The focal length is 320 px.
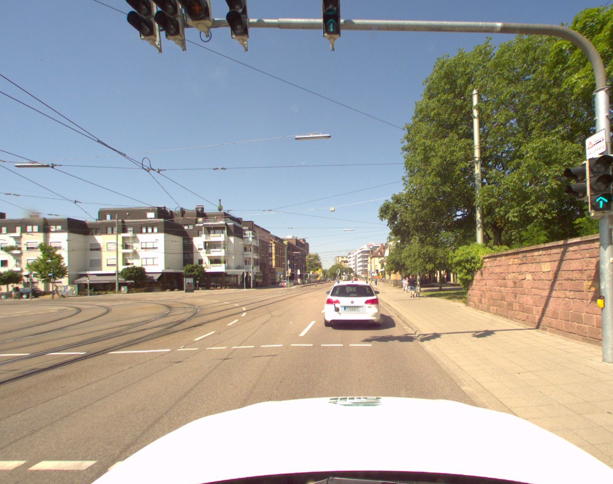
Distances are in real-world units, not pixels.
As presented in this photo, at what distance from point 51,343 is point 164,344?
3639 millimetres

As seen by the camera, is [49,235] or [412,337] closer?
[412,337]

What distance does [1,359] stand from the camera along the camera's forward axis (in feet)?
25.4

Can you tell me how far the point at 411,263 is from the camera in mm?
32324

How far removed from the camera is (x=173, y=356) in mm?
6984

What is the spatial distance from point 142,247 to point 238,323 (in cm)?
5526

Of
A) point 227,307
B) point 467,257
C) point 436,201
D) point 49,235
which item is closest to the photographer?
point 467,257

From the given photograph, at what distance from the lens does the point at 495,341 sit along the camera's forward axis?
6.29 metres

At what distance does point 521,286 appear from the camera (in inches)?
324

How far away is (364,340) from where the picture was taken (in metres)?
7.43

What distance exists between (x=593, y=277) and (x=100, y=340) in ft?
40.2

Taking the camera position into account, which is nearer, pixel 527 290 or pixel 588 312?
pixel 588 312

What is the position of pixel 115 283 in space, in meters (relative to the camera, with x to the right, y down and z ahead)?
(-28.43, 6.54, 53.14)

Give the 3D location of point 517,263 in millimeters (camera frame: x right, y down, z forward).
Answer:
(6003, 582, 8409)

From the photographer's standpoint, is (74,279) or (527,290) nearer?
(527,290)

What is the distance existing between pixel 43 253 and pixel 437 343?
57.5 metres

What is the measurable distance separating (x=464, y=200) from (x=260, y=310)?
41.1ft

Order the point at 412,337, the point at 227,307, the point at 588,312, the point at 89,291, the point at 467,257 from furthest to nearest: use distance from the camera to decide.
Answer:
the point at 89,291 > the point at 227,307 > the point at 467,257 > the point at 412,337 > the point at 588,312

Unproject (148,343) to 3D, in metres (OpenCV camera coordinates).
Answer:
(-4.00, 2.62, 8.75)

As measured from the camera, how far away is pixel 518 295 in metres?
8.33

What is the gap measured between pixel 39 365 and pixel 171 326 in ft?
18.4

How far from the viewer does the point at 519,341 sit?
19.9ft

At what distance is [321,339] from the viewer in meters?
7.60
